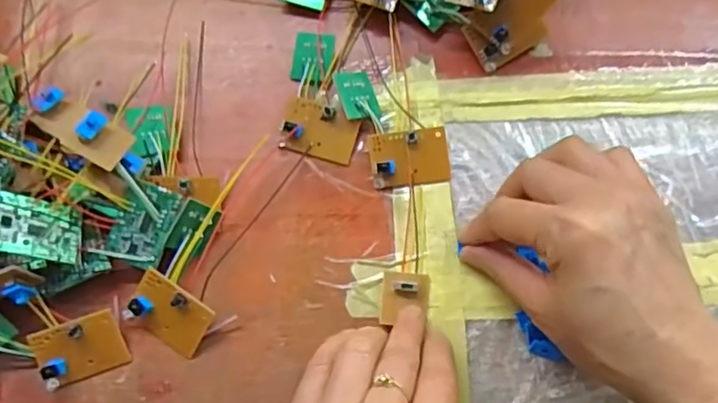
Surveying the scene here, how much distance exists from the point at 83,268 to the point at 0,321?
0.049 meters

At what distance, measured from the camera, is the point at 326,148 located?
1.152ft

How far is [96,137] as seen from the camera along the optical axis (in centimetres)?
32.0

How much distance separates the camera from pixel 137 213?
327mm

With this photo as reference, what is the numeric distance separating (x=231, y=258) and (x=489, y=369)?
0.149 m

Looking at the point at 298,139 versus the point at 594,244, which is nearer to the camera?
the point at 594,244

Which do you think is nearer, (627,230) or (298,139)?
(627,230)

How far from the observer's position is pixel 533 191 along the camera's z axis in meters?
0.291

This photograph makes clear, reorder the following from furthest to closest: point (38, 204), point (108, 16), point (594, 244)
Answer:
point (108, 16)
point (38, 204)
point (594, 244)

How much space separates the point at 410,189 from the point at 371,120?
0.152 ft

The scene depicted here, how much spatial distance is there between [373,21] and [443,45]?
0.046 meters

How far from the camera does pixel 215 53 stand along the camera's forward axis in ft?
1.237

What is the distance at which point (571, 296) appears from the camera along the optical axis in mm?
256

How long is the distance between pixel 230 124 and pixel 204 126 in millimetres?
15

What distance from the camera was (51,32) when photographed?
38.5 centimetres

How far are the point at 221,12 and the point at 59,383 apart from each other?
9.35 inches

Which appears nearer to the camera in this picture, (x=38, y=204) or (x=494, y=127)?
(x=38, y=204)

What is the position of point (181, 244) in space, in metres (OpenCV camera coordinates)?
(-0.095, 0.023, 0.324)

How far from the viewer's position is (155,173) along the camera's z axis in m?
0.341

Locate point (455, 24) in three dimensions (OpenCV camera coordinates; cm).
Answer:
(5.9, -10.9, 37.1)

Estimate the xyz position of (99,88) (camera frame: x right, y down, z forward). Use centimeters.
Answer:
(-16.0, -7.0, 37.4)

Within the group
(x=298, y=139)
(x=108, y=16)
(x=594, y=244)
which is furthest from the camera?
(x=108, y=16)

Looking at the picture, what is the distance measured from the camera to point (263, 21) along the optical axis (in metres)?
0.382
